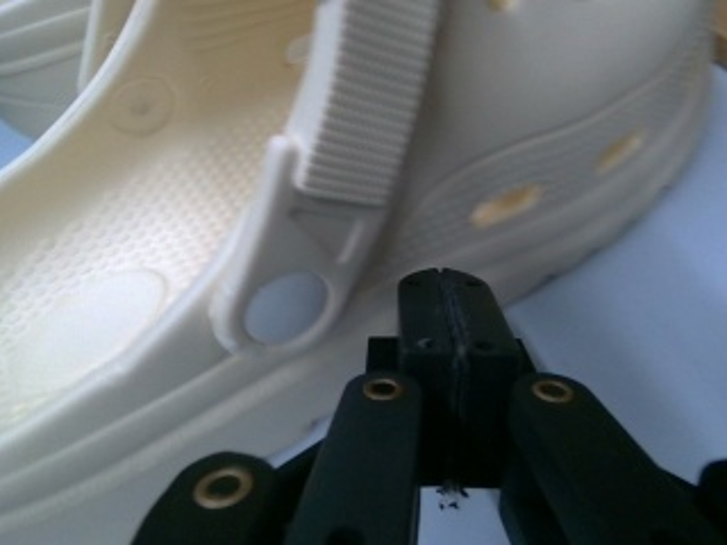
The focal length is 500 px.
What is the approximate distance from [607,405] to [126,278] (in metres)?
0.138

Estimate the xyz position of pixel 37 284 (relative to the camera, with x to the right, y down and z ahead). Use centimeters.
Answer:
(-9.3, 0.4, 14.5)

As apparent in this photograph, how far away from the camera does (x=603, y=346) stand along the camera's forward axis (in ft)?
0.421

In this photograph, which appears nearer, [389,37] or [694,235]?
[389,37]

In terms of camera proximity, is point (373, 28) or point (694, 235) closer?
point (373, 28)

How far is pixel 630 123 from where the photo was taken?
0.328ft

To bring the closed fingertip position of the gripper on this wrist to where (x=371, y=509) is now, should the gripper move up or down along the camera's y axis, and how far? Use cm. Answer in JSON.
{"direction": "down", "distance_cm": 1.7}

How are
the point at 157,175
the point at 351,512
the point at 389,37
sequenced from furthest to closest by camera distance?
the point at 157,175, the point at 389,37, the point at 351,512

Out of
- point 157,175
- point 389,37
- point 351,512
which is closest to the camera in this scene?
point 351,512

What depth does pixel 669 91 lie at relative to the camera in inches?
4.32

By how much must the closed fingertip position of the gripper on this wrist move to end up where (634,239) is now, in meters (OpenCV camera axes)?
(0.066, -0.016, 0.030)

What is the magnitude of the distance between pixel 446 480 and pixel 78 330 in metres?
0.115

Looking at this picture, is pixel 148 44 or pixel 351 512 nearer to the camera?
pixel 351 512

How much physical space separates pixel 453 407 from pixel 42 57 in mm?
194

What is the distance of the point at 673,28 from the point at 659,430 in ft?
0.311

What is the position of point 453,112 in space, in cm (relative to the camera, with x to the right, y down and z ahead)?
(1.4, -2.4, 7.5)

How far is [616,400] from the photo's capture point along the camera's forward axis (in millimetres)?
121

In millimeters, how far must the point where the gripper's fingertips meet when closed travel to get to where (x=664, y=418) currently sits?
66

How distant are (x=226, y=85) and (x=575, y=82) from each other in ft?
0.324

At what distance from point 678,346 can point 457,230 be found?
79mm

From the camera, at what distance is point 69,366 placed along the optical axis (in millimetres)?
139

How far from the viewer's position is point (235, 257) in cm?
6.7

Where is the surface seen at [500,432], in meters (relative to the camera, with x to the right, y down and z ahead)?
(0.021, 0.025, 0.075)

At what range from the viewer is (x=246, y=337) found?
74 mm

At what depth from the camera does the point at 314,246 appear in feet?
0.227

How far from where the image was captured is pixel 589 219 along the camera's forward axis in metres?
0.129

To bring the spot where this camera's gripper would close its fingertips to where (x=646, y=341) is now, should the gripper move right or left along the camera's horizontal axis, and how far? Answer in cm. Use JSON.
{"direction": "right", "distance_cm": 6.0}
